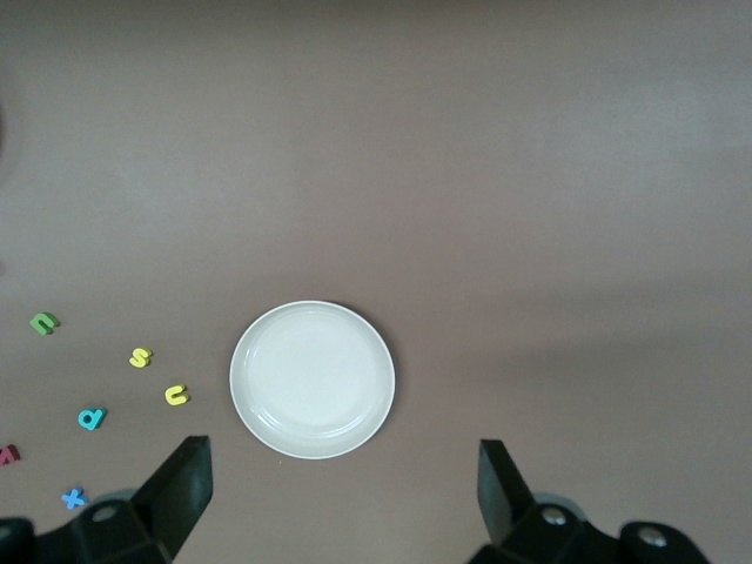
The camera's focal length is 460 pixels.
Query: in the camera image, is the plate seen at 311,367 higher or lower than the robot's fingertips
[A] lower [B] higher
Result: B
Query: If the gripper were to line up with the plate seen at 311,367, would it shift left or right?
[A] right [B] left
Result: B
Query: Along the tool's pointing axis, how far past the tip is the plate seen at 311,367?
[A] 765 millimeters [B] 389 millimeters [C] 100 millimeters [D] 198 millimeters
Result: B
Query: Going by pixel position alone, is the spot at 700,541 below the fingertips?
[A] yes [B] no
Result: A
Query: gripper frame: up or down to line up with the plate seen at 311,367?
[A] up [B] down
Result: B
